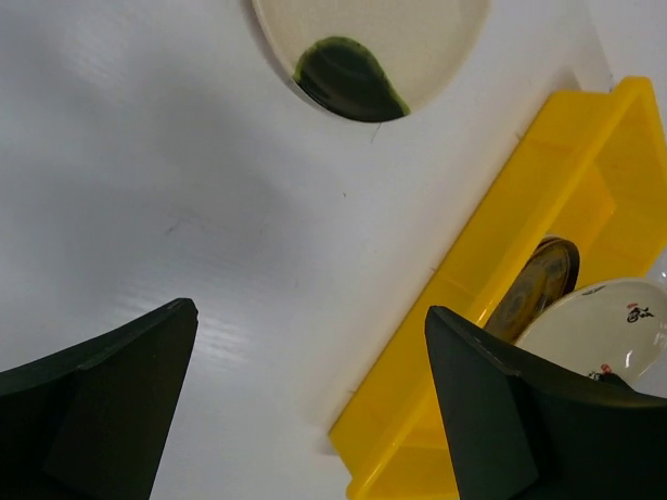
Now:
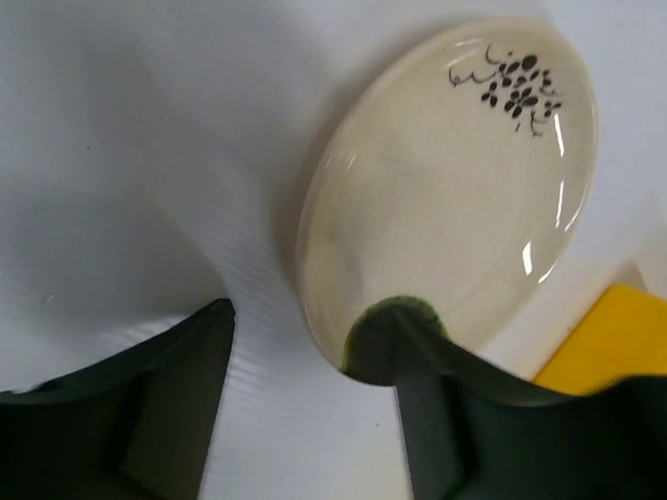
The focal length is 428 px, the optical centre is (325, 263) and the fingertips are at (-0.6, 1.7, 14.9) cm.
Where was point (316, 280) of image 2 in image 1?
out of view
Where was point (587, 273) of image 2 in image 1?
[525, 70]
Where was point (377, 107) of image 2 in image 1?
out of view
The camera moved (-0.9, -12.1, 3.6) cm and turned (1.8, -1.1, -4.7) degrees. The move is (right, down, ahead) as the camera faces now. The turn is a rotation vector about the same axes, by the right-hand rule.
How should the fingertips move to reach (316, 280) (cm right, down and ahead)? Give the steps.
Same point in image 1: out of view, so can't triangulate
Estimated depth: about 15.0 cm
Right of the camera = (x - centre x) * depth / focal length = (316 - 325) * 15.0 / 428 = -0.3 cm
Down from the camera = (y - centre y) * depth / focal length = (280 - 263) * 15.0 / 428 = 0.6 cm
From the fingertips = (right, down, depth) - fingertips = (-0.3, 0.6, 15.0) - (-0.6, 1.7, 14.9) = (0.3, -1.1, 0.1) cm
Would the fingertips close on that exact spot? maybe
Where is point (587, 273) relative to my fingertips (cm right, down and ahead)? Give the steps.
Same point in image 1: (525, 70)
Lens distortion: small
Corrected for the turn = (525, 70) rotated by (-1.8, 1.1, 4.7) degrees = (547, 101)
Shift in y = 101 - 273 = -172 px
Pixels from centre = 101 - 263 = -162 px
Depth = (focal length * move down - pixels from centre * move ahead) / shift = (428 * (-12.1) - (-162) * 3.6) / (-172) = (-5178.8 - (-583.2)) / (-172) = -4595.6 / (-172) = 26.7 cm
Right of the camera: about 16.6 cm
Down from the camera: about 0.7 cm
From the fingertips = (right, down, depth) - fingertips = (16.6, 0.7, 26.7) - (-0.6, 1.7, 14.9) = (17.2, -1.0, 11.8) cm
Would the fingertips close on that exact spot? no
